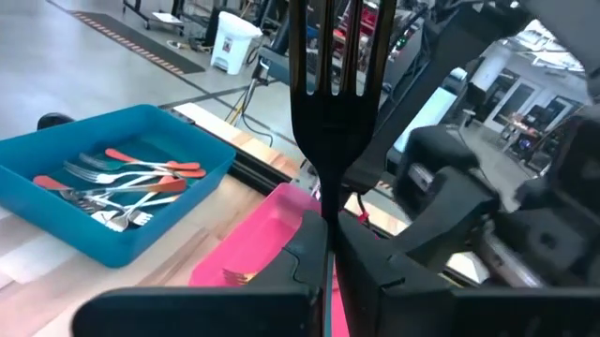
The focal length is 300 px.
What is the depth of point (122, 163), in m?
0.463
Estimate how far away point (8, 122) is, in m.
1.623
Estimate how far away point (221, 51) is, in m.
3.542
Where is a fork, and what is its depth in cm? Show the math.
Pixel: (332, 117)
Edges: (292, 112), (376, 112)
Size in the image = 376 - 292 = 84 px
Actual size ≈ 2.6 cm
Depth = focal length × actual size / size in the image = 300 × 2.6 / 84 = 9.3 cm
